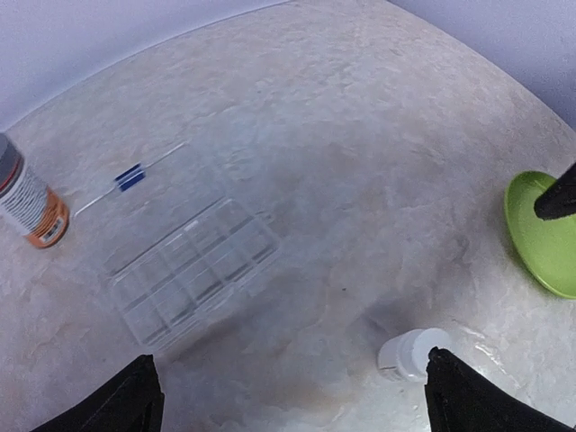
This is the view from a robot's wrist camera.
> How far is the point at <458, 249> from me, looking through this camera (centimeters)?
25.2
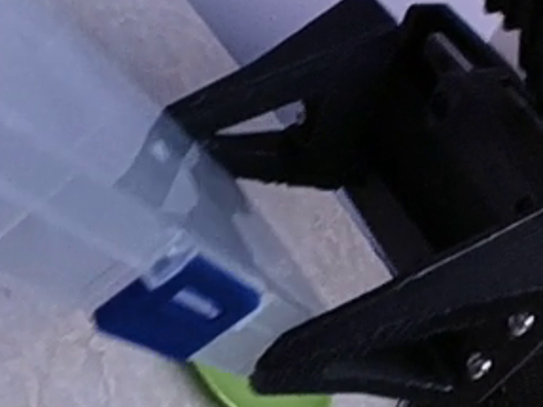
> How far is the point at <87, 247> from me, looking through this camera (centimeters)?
8.7
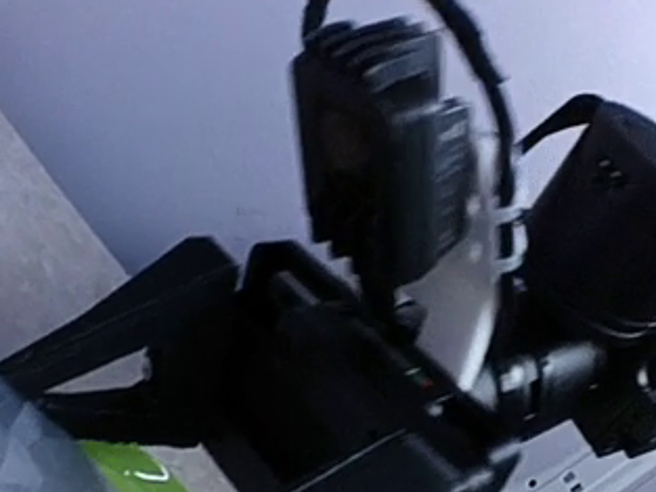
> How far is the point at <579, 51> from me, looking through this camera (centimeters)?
66.6
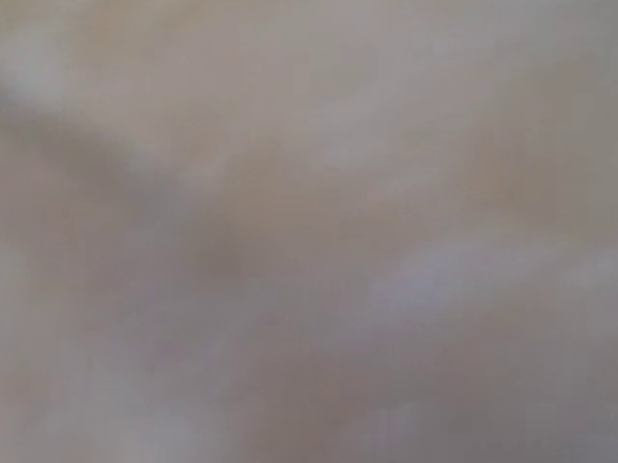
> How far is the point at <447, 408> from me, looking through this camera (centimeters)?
14.6
